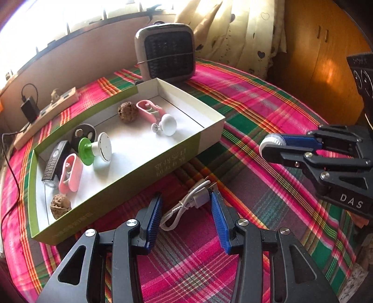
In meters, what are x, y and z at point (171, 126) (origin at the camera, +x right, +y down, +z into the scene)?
(-0.017, -0.037, 0.163)

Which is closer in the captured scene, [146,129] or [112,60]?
[146,129]

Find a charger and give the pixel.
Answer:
(29, 110)

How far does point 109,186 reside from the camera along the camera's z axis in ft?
0.31

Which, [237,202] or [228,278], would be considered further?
[237,202]

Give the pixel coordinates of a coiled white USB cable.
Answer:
[191, 203]

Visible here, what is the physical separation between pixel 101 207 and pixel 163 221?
55 millimetres

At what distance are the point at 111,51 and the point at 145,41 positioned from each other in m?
0.32

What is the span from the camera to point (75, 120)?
15.9cm

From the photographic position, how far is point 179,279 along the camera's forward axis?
0.08 meters

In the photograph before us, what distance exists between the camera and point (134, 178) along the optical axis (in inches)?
4.32

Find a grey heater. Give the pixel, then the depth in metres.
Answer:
(167, 52), 0.211 metres

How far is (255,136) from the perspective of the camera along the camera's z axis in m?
0.17

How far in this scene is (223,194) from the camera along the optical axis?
5.10 inches

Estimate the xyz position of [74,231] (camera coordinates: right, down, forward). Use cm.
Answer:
(-11.0, 7.2, 9.5)

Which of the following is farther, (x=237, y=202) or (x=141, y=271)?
(x=237, y=202)

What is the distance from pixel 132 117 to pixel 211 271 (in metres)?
0.20

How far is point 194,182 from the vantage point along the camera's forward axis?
0.14 m

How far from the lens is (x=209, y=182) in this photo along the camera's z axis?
12.1cm

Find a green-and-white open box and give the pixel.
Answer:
[209,139]

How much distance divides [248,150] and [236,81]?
0.22m
